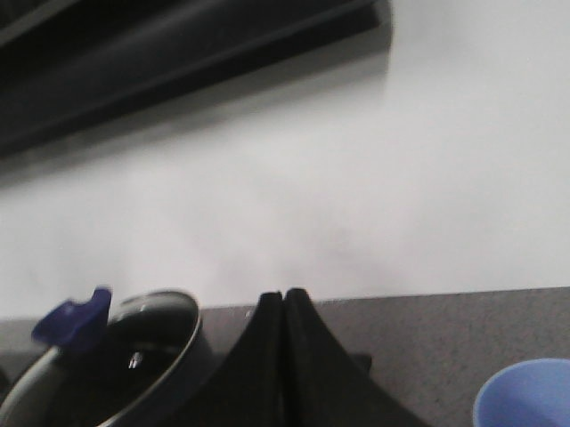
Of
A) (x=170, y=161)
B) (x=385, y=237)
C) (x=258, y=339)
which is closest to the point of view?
(x=258, y=339)

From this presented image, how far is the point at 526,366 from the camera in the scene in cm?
26.1

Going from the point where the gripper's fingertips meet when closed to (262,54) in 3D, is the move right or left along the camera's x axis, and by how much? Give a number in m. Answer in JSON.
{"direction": "left", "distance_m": 0.026}

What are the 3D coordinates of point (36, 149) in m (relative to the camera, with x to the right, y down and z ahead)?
(-0.388, -0.084, 0.679)

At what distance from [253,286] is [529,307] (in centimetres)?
35.4

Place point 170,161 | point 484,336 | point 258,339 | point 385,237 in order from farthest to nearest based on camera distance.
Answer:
point 170,161, point 385,237, point 484,336, point 258,339

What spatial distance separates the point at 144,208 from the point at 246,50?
1.065ft

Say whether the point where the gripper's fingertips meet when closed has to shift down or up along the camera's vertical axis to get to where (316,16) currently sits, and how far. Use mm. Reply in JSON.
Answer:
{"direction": "up", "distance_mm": 197}

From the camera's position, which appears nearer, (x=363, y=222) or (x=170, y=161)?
(x=363, y=222)

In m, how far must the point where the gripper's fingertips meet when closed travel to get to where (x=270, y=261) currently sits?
0.494

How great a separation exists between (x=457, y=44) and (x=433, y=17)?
0.034 meters

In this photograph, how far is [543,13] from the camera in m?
0.378

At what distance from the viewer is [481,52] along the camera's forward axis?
0.409 m

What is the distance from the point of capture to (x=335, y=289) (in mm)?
586

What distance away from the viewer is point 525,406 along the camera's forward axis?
0.262 metres

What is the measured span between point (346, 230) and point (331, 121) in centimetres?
13.8

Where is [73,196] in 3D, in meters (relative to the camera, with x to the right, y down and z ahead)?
(-0.339, -0.013, 0.694)

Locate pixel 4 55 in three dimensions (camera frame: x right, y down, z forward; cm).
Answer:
(-35.6, -18.7, 55.2)

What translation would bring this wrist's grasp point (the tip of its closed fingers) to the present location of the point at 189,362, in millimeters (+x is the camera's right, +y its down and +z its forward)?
(-74, 86, 208)

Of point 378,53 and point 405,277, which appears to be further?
point 405,277

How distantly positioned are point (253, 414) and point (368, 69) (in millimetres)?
434

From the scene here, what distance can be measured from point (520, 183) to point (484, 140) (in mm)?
59

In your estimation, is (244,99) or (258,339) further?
(244,99)

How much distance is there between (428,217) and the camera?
0.496m

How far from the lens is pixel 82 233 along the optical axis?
723 mm

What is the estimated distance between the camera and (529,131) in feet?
1.387

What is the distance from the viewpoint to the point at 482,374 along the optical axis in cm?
39.5
